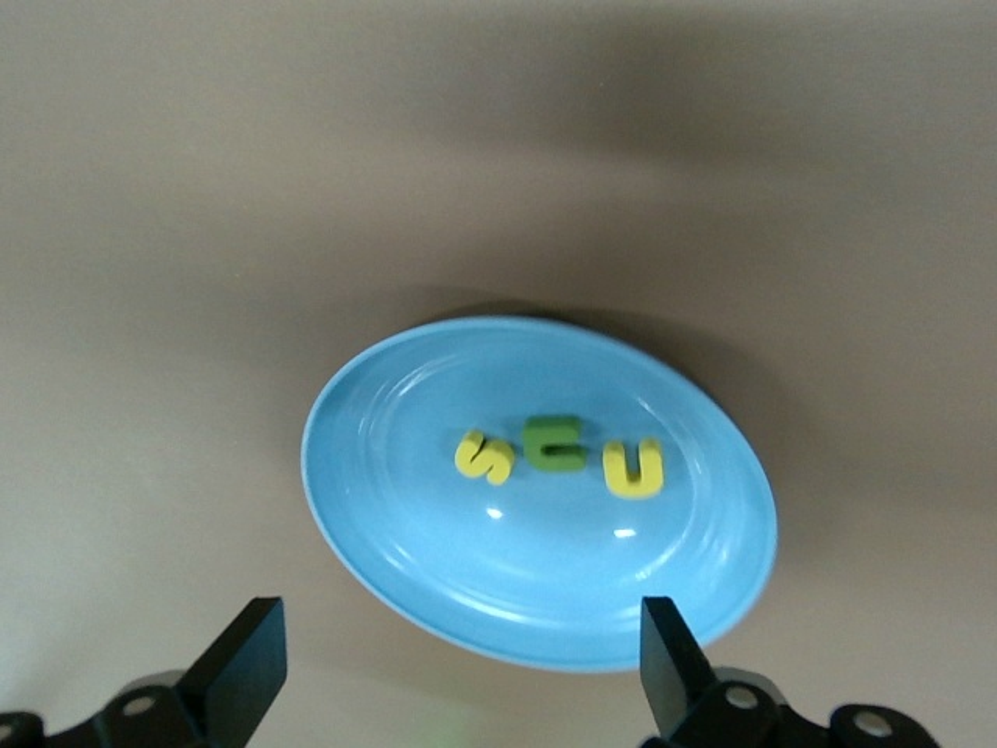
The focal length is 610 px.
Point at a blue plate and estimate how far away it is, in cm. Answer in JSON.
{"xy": [407, 516], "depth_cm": 28.6}
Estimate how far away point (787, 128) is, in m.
0.174
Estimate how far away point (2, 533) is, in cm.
39.3
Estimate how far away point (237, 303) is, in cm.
24.9
